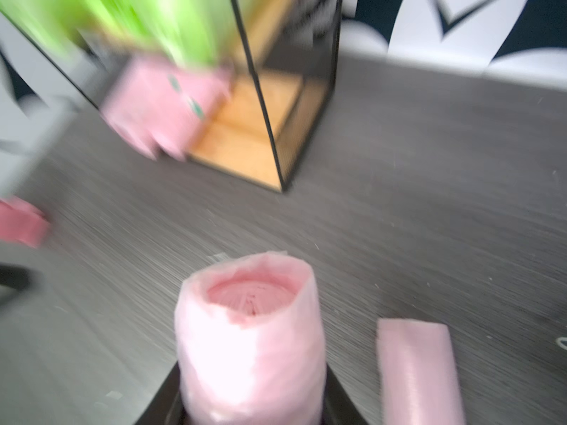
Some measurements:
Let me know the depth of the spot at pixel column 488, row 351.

about 21.7 cm

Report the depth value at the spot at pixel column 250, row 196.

about 30.3 cm

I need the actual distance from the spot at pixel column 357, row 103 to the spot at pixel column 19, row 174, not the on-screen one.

about 64.7 cm

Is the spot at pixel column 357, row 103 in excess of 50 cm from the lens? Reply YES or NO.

NO

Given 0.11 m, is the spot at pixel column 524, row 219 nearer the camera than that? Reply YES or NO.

NO

